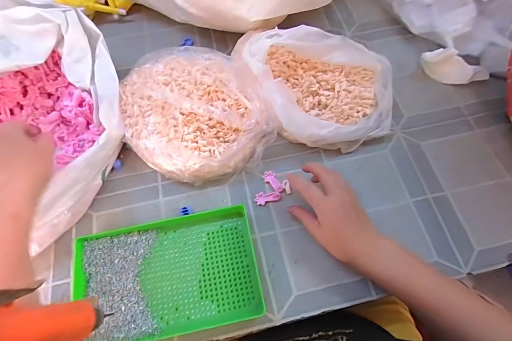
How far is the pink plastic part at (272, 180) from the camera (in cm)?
44.8
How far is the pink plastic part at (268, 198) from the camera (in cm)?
43.8
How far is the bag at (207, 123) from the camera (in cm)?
45.8
